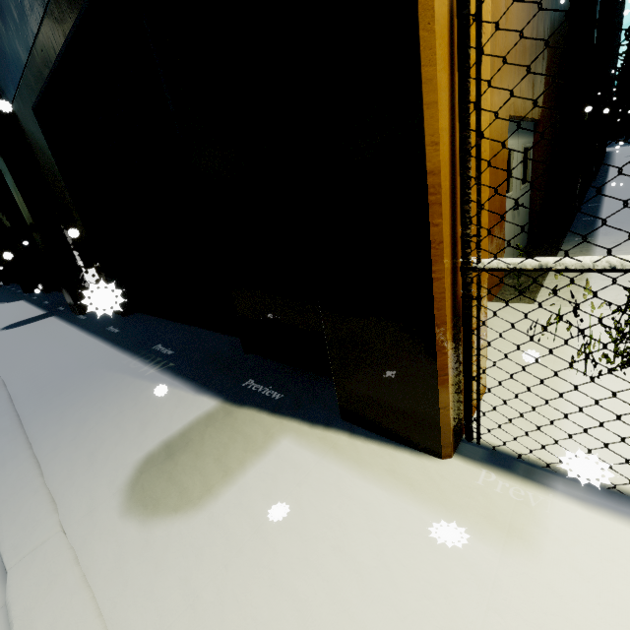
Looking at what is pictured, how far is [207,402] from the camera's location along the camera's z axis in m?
3.52

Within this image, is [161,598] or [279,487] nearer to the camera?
[161,598]

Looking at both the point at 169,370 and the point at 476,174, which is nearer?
the point at 476,174

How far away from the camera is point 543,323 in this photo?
12.3 ft

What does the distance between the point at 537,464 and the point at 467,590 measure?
0.99 metres

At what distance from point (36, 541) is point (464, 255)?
11.4 feet

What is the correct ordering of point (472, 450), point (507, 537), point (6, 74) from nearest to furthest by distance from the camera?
point (507, 537) < point (472, 450) < point (6, 74)

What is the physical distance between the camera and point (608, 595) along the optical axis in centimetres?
144

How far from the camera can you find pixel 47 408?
4.11 meters

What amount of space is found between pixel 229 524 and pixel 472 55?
3196mm

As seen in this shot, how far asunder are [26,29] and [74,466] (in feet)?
22.2

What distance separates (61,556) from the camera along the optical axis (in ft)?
6.85

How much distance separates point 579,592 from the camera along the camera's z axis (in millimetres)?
1464

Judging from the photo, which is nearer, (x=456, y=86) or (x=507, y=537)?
(x=456, y=86)

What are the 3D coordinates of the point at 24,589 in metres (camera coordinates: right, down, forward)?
(-1.78, 1.68, 1.93)

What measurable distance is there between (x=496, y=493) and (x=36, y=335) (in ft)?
32.1

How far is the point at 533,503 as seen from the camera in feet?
6.14

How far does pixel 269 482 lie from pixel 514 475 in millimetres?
1677

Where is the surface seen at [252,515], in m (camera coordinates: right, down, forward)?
(-0.42, 1.36, 2.13)

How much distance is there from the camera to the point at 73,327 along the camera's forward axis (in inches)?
304

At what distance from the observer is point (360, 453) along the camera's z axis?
2.45 meters

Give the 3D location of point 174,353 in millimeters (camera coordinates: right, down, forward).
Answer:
(-2223, 616, 4992)

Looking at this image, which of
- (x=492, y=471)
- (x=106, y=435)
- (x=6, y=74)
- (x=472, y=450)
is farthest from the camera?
(x=6, y=74)
